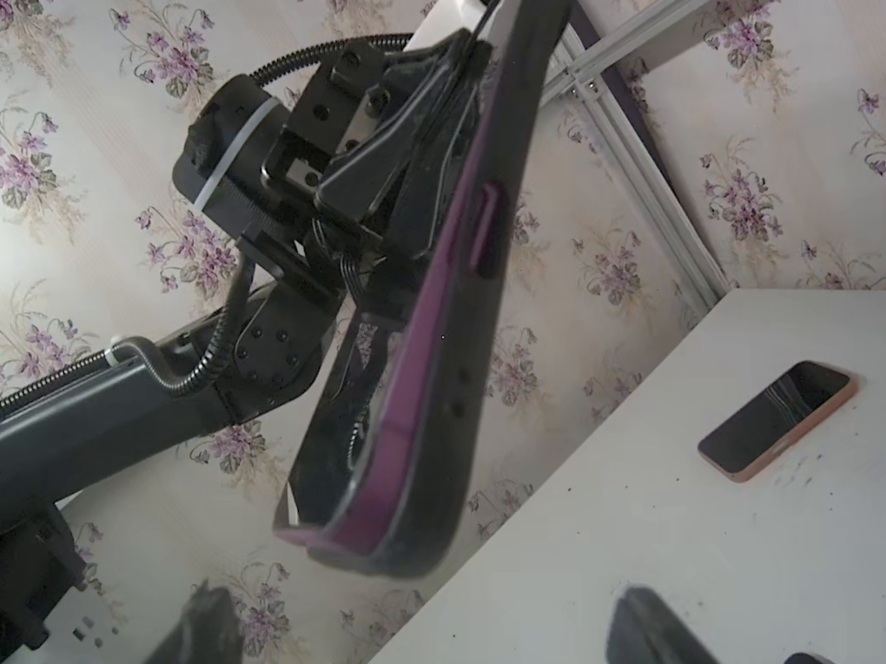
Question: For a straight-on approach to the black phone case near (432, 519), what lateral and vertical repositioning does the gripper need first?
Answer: 0.3 cm right, then 1.7 cm up

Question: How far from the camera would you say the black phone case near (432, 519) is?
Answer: About 9.0 cm

